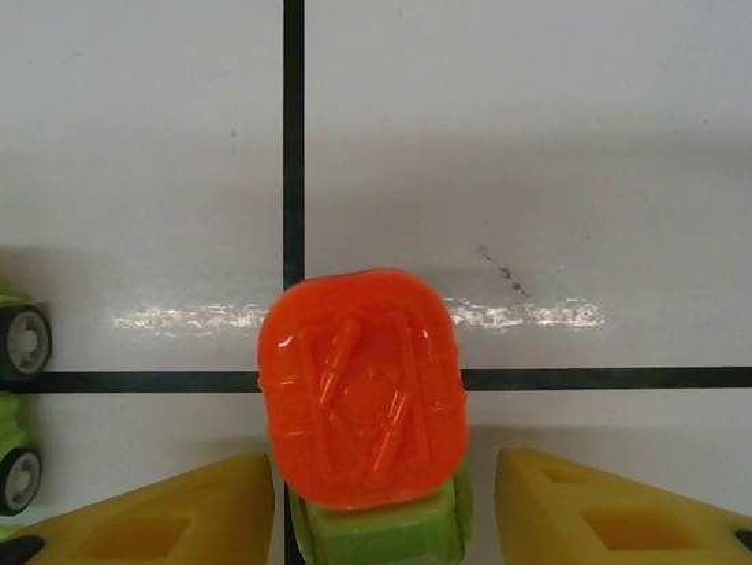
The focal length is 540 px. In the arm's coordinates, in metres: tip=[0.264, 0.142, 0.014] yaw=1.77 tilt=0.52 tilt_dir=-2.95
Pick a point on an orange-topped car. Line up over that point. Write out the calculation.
Orange-topped car: pixel (361, 385)
Where the gripper would land: (383, 480)
Offset right in the picture ~ -0.002 m
Offset up in the picture ~ 0.021 m
Picture right, in the arm's axes = (cos(yaw), sin(yaw)) = (cos(1.77), sin(1.77)) = (-0.198, 0.980)
Picture up, in the arm's axes = (-sin(yaw), cos(yaw)) = (-0.980, -0.198)
Move = offset right * picture right + offset up * picture up = -0.002 * (-0.198, 0.980) + 0.021 * (-0.980, -0.198) = (-0.020, -0.006) m
New position = tip + move = (0.264, 0.142) + (-0.020, -0.006) = (0.244, 0.136) m
Length of the move = sqrt((-0.020)**2 + (-0.006)**2) = 0.021 m
Lined up before the move (within 0.02 m)? 0.021 >= 0.02, so no
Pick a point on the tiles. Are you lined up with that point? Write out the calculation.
Tiles: pixel (550, 111)
Where the gripper would land: (383, 480)
Offset right in the picture ~ 0.033 m
Offset up in the picture ~ 0.066 m
Picture right, in the arm's axes = (cos(yaw), sin(yaw)) = (cos(1.77), sin(1.77)) = (-0.198, 0.980)
Picture up, in the arm's axes = (-sin(yaw), cos(yaw)) = (-0.980, -0.198)
Move = offset right * picture right + offset up * picture up = 0.033 * (-0.198, 0.980) + 0.066 * (-0.980, -0.198) = (-0.071, 0.019) m
New position = tip + move = (0.264, 0.142) + (-0.071, 0.019) = (0.193, 0.161) m
Length of the move = sqrt((-0.071)**2 + 0.019**2) = 0.073 m
Lined up (within 0.02 m)? 0.073 >= 0.02, so no
